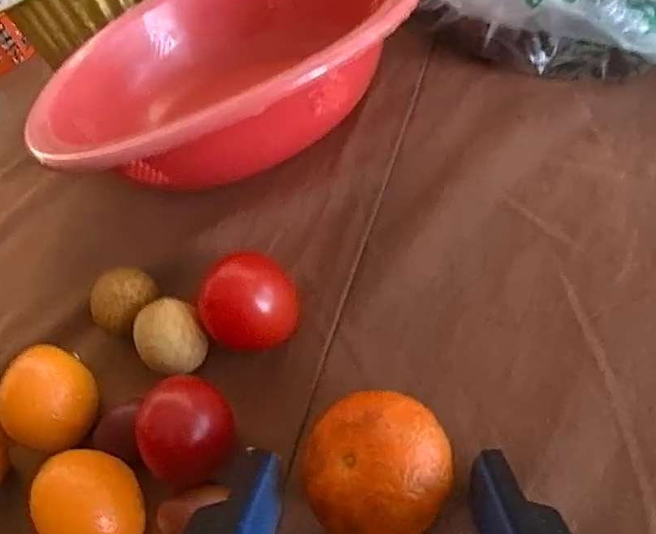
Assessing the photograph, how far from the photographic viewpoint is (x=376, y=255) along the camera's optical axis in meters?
0.17

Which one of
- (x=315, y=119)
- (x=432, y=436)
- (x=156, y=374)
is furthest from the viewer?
(x=315, y=119)

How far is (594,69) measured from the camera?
195mm

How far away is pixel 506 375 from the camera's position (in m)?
0.13

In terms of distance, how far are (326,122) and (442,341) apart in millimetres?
101

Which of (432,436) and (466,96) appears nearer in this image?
(432,436)

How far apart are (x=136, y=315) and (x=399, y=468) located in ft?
0.36

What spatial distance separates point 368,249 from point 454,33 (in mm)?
134

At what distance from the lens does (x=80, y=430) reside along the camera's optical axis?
147mm

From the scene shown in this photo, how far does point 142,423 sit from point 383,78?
0.19 meters

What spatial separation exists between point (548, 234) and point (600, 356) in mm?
48

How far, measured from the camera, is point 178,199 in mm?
219

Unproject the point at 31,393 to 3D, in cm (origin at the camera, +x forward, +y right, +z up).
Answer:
(14.0, -9.9, -3.8)

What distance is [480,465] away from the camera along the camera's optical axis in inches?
4.05

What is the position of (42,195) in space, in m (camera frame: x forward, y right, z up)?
(0.268, -0.173, 0.048)

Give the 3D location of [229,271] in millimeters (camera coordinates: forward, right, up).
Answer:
(148, -29, -1)

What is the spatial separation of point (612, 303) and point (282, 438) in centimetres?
10.9

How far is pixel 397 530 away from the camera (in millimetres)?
98

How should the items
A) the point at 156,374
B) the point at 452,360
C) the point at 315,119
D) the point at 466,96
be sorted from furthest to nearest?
the point at 466,96 > the point at 315,119 > the point at 156,374 > the point at 452,360

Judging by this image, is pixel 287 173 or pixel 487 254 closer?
pixel 487 254

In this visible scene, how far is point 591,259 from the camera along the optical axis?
148mm

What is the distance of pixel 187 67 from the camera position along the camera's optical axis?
0.28 meters
